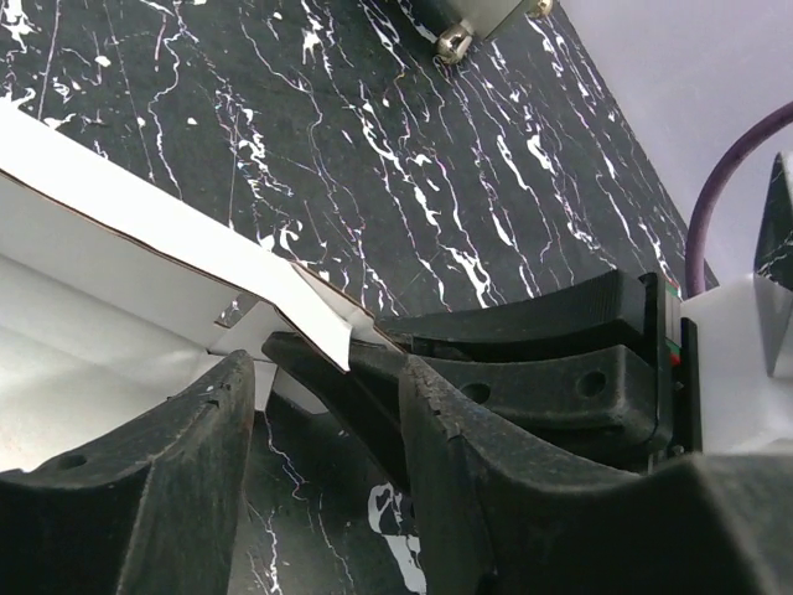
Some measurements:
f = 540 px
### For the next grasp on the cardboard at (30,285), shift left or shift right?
Left.

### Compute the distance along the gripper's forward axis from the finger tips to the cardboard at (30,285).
4.8cm.

